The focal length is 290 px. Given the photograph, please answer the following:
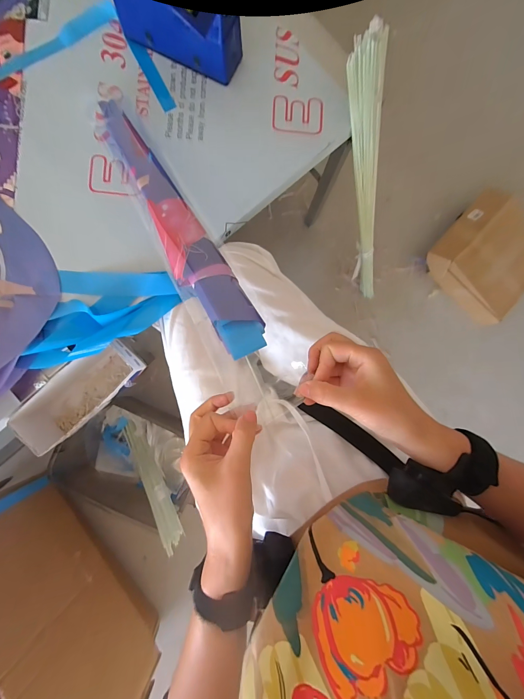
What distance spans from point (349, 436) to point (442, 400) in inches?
33.51

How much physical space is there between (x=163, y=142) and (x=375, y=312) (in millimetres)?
795

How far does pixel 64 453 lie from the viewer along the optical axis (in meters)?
0.761

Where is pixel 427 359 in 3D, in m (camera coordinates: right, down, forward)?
(0.595, 0.035, 1.027)

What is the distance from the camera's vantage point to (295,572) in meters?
0.243

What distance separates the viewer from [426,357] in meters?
1.029

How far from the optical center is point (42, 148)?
0.506 m

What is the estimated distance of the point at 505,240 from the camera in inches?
37.82

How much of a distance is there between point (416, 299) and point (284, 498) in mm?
939

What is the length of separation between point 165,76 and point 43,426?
69.2 centimetres

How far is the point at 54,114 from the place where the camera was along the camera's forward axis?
0.506 meters

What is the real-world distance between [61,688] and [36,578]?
21.3 cm

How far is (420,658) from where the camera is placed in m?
0.169

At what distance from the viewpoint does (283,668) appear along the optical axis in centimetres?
19.5

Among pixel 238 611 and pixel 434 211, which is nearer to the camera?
pixel 238 611

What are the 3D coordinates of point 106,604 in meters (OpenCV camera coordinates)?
(-0.402, 0.657, 0.736)

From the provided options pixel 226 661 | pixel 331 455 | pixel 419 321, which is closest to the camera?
pixel 226 661

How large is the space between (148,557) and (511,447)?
121.7 centimetres

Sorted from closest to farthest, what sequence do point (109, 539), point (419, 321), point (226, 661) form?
1. point (226, 661)
2. point (109, 539)
3. point (419, 321)

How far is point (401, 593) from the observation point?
0.206 meters

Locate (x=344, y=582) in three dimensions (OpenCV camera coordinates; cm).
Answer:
(6.7, 18.8, 23.1)

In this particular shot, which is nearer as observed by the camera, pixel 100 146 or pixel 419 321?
pixel 100 146
